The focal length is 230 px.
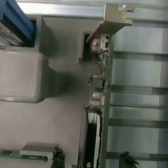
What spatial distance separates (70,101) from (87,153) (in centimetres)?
8.9

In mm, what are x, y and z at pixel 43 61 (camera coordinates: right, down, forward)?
(-23, -12, 129)

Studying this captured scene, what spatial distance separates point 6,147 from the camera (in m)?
0.265

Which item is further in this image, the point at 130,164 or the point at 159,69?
the point at 159,69

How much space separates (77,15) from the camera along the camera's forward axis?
0.902 feet

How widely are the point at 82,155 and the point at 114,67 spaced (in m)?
0.119

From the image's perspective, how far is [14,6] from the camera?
16.9cm

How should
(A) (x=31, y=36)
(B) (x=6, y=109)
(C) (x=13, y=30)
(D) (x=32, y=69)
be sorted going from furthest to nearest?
(B) (x=6, y=109)
(A) (x=31, y=36)
(C) (x=13, y=30)
(D) (x=32, y=69)

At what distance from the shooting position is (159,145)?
0.268m

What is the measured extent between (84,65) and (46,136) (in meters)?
0.095

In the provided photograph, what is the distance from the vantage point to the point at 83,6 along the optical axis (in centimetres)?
27.5

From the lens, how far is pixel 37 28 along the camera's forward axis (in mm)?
229

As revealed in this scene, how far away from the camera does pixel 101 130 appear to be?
19.0cm

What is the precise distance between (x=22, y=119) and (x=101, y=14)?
15.6 centimetres

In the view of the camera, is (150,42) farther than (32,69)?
Yes

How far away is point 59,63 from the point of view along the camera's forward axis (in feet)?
0.879

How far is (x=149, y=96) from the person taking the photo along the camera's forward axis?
271 mm

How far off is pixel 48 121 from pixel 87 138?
0.089 metres

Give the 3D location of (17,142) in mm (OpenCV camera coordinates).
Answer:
(-78, 69, 265)

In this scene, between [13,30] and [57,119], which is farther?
[57,119]

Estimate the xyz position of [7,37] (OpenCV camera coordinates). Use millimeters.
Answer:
(-67, -40, 201)

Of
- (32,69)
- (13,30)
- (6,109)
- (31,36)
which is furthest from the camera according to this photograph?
(6,109)

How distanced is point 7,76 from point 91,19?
0.172 meters
